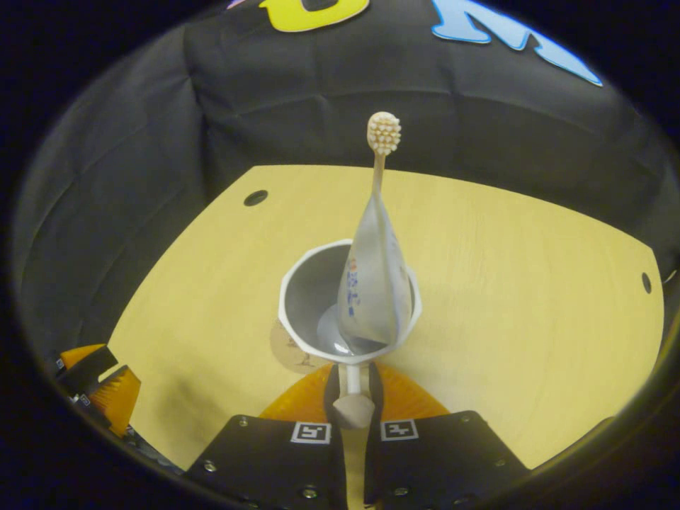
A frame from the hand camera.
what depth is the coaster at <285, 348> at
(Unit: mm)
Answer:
222 mm from the camera.
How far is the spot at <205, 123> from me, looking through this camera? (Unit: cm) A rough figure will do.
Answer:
The camera is 55 cm from the spot at <205, 123>.
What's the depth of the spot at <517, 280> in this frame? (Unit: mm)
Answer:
Roughly 222 mm from the viewpoint.
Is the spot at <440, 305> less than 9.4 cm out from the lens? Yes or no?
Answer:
No
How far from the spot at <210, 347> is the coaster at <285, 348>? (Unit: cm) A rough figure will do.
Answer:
Best guess: 11 cm.
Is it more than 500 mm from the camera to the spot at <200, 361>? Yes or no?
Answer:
No
